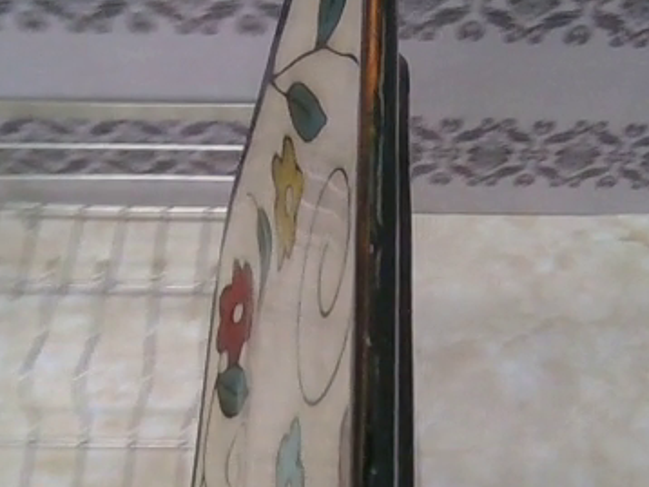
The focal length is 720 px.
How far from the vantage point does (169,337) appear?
19.40 inches

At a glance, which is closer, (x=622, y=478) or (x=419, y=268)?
(x=622, y=478)

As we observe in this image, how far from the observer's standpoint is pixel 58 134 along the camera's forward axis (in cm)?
47.7

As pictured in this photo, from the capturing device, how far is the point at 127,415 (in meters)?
0.466

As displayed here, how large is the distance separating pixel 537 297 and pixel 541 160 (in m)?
0.098

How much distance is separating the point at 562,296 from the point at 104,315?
325mm

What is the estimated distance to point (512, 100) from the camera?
17.21 inches

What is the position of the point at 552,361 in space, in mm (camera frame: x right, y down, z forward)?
(157, 81, 479)

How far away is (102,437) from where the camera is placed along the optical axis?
1.505 ft

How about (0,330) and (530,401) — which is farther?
(0,330)

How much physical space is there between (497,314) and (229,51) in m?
0.251

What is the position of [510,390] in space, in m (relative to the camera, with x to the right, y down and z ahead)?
(0.125, 0.099, 0.469)

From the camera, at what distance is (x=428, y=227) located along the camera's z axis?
0.535 metres

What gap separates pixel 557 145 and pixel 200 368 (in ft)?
0.923

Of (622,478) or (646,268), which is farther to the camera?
(646,268)

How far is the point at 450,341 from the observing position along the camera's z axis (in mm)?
488

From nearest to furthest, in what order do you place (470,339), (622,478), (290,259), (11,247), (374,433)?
(374,433)
(290,259)
(622,478)
(470,339)
(11,247)

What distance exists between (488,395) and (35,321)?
0.315m

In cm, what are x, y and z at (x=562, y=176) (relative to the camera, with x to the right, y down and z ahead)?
(16.9, -4.7, 50.0)

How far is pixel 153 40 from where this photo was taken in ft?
1.338

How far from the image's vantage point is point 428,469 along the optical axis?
0.443 meters

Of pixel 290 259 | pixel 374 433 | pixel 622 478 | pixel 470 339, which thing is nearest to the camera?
pixel 374 433

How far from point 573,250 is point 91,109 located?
347 millimetres
